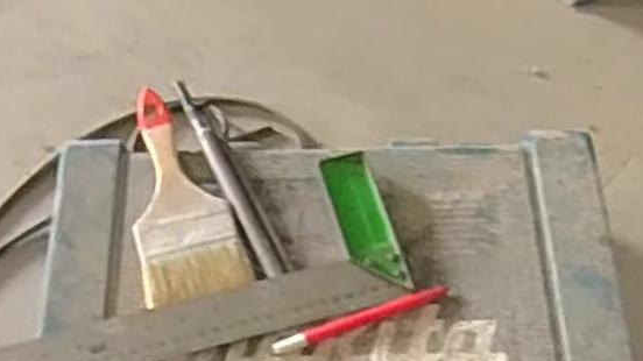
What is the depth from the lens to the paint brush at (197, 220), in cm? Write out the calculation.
Edge pixels: (145, 87), (200, 297)
Actual span parallel to the image plane ~ 16.8 cm
Span in the image = sqrt((200 - 145)**2 + (297 - 87)**2) = 217 px
Focal length ~ 920 px
Depth = focal length * actual span / span in the image = 920 * 16.8 / 217 = 71.2 cm
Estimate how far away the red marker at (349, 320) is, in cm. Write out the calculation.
Edge pixels: (272, 352), (447, 287)
Actual span parallel to the image plane ~ 13.4 cm
Span in the image = sqrt((447 - 272)**2 + (352 - 287)**2) = 187 px
Depth = focal length * actual span / span in the image = 920 * 13.4 / 187 = 65.9 cm
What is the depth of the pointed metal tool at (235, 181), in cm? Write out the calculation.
Edge pixels: (179, 80), (278, 276)
Actual span parallel to the image plane ~ 17.2 cm
Span in the image = sqrt((278 - 179)**2 + (276 - 80)**2) = 220 px
Depth = focal length * actual span / span in the image = 920 * 17.2 / 220 = 71.9 cm
